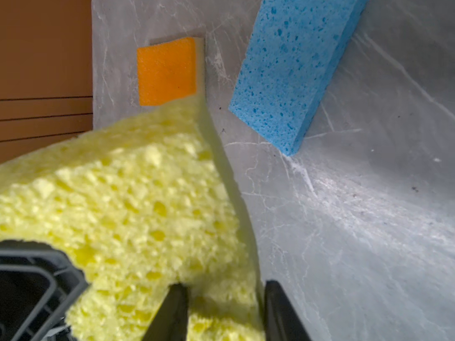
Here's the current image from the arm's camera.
What is the up/down distance the TCP must travel in the tool frame to align with the orange sponge at x=168, y=63? Measure in metres.

up: 0.011

How far is the orange sponge at x=168, y=63 displaced sideways from the gripper fingers? Measure in metres.

left: 0.060

where's the yellow sponge at x=126, y=196 from the tool tip, lateral vertical and depth
Measure in metres.

left: 0.023, then up: 0.043, then back: 0.005

How far from the tips of my gripper is the top blue sponge at x=310, y=9? Measure in metres. Digits only.

0.183

